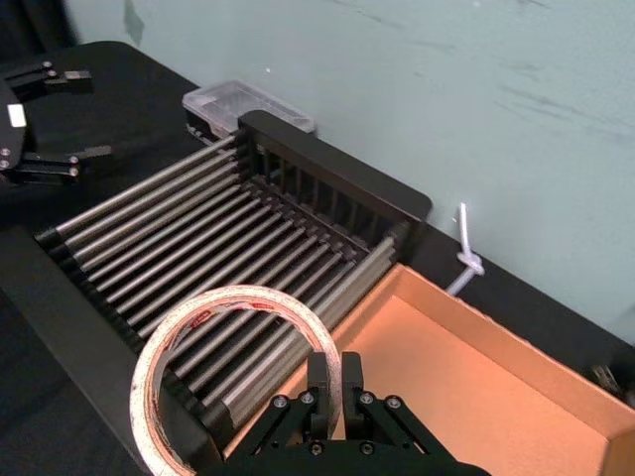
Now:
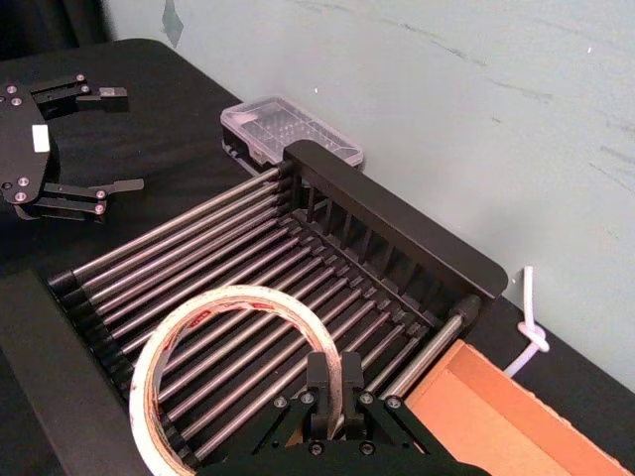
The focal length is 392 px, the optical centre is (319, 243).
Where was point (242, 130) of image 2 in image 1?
[203, 110]
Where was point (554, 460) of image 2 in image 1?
[486, 357]
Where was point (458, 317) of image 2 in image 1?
[391, 239]
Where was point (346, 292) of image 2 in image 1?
[304, 240]
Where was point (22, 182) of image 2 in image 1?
[4, 152]
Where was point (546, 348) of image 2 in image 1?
[482, 272]
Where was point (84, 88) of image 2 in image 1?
[51, 73]
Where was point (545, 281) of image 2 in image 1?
[477, 214]
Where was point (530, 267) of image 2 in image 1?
[463, 204]
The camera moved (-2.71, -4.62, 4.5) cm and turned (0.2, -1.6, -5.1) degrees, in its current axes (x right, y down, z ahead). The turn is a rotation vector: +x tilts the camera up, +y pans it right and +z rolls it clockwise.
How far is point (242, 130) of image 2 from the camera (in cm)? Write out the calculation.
Same point in image 1: (203, 110)
Lens distortion: small
Without the rotation = (203, 110) rotated by (-0.2, 1.6, 5.1) degrees = (227, 103)
Shift in y = 103 − 130 = -27 px
Pixels from centre = 103 − 243 = -140 px
Depth = (focal length × move down − pixels from centre × move ahead) / shift = (392 × (-4.62) − (-140) × 4.5) / (-27) = (-1811.04 − (-630)) / (-27) = -1181.04 / (-27) = 43.7 cm
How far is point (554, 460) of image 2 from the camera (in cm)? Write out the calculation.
Same point in image 1: (486, 357)
Lens distortion: small
Without the rotation = (486, 357) rotated by (-0.2, 1.6, 5.1) degrees = (488, 375)
Shift in y = 375 − 460 = -85 px
Pixels from centre = 375 − 243 = 132 px
Depth = (focal length × move down − pixels from centre × move ahead) / shift = (392 × (-4.62) − 132 × 4.5) / (-85) = (-1811.04 − 594) / (-85) = -2405.04 / (-85) = 28.3 cm
